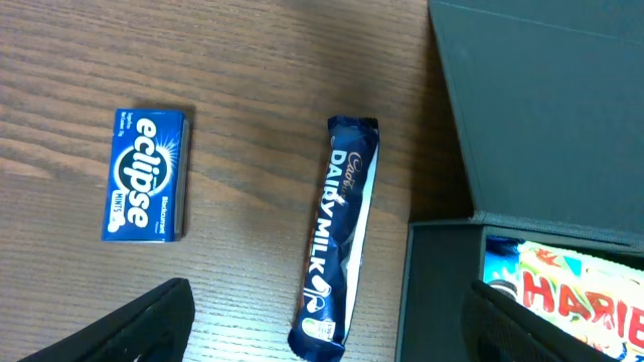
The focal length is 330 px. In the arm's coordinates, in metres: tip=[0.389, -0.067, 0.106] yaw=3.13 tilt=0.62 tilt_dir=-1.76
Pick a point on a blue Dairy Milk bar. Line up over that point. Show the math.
Blue Dairy Milk bar: at (340, 236)
Going straight down, the gripper lands at: (298, 261)
Gap right in the image ≈ 0.022 m
Gap up in the image ≈ 0.016 m
Image right, in the arm's axes = (cos(yaw), sin(yaw)) = (cos(3.13), sin(3.13)) = (-1.000, 0.012)
Image up, in the arm's axes = (-sin(yaw), cos(yaw)) = (-0.012, -1.000)
Move = gap right × image right + gap up × image up = 0.022 × (-1.000, 0.012) + 0.016 × (-0.012, -1.000) = (-0.022, -0.016) m
Goal = tip + move = (0.389, -0.067) + (-0.022, -0.016) = (0.367, -0.083) m
Length of the move = √((-0.022)² + (-0.016)²) = 0.027 m
Lined up already (within 0.02 m)? 0.027 ≥ 0.02, so no
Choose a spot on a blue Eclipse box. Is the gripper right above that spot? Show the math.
Blue Eclipse box: at (148, 175)
Going straight down, the gripper lands at: (298, 261)
Gap right in the image ≈ -0.088 m
Gap up in the image ≈ 0.049 m
Image right, in the arm's axes = (cos(yaw), sin(yaw)) = (cos(3.13), sin(3.13)) = (-1.000, 0.012)
Image up, in the arm's axes = (-sin(yaw), cos(yaw)) = (-0.012, -1.000)
Move = gap right × image right + gap up × image up = -0.088 × (-1.000, 0.012) + 0.049 × (-0.012, -1.000) = (0.087, -0.050) m
Goal = tip + move = (0.389, -0.067) + (0.087, -0.050) = (0.476, -0.117) m
Length of the move = √(0.087² + (-0.050)²) = 0.100 m
Lined up (within 0.02 m)? 0.100 ≥ 0.02, so no
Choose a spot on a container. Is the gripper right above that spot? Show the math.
Container: at (437, 292)
Going straight down, the gripper lands at: (298, 261)
Gap right in the image ≈ 0.071 m
Gap up in the image ≈ -0.012 m
Image right, in the arm's axes = (cos(yaw), sin(yaw)) = (cos(3.13), sin(3.13)) = (-1.000, 0.012)
Image up, in the arm's axes = (-sin(yaw), cos(yaw)) = (-0.012, -1.000)
Move = gap right × image right + gap up × image up = 0.071 × (-1.000, 0.012) + (-0.012) × (-0.012, -1.000) = (-0.071, 0.013) m
Goal = tip + move = (0.389, -0.067) + (-0.071, 0.013) = (0.318, -0.054) m
Length of the move = √((-0.071)² + 0.013²) = 0.072 m
Lined up (within 0.02 m)? 0.072 ≥ 0.02, so no
